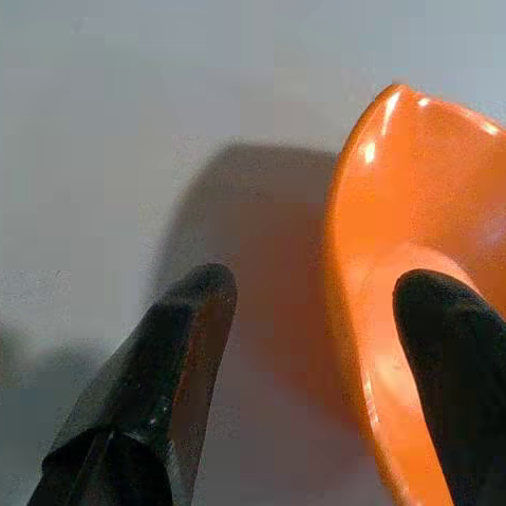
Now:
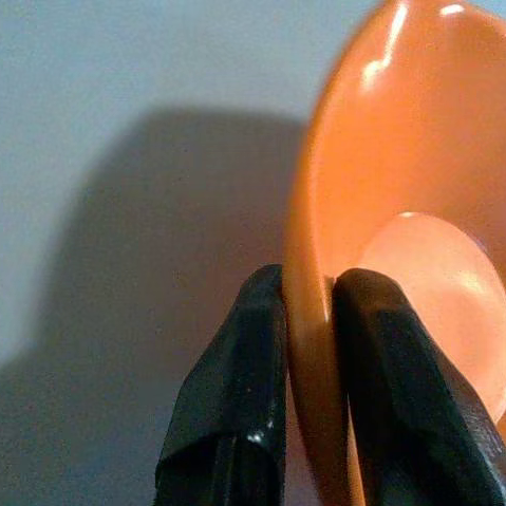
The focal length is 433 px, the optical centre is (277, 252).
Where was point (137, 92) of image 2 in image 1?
[245, 126]
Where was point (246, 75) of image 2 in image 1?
[316, 118]
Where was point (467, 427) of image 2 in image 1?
on the gripper
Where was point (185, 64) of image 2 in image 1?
[276, 109]
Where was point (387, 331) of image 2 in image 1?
on the gripper
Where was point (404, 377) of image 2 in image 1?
on the gripper
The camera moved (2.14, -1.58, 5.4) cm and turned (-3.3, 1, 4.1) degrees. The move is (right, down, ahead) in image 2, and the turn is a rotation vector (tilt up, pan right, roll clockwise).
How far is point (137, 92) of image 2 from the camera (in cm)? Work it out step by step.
Same point in image 1: (245, 126)
Lens distortion: small
With the camera's turn undone = (245, 126) rotated by (3.3, -1, -4.1) degrees = (227, 101)
Shift in x = 227 - 137 = 90 px
Pixels from centre = 227 - 277 = -50 px
Depth = (focal length * move right - pixels from centre * move ahead) / shift = (433 * 2.14 - (-50) * 5.4) / 90 = (926.62 - (-270)) / 90 = 1196.62 / 90 = 13.3 cm
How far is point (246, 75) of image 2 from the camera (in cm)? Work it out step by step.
Same point in image 1: (316, 118)
Lens distortion: small
With the camera's turn undone = (316, 118) rotated by (3.3, -1, -4.1) degrees = (298, 88)
Shift in x = 298 - 246 = 52 px
Pixels from centre = 298 - 277 = 21 px
Depth = (focal length * move right - pixels from centre * move ahead) / shift = (433 * 2.14 - 21 * 5.4) / 52 = (926.62 - 113.4) / 52 = 813.22 / 52 = 15.6 cm
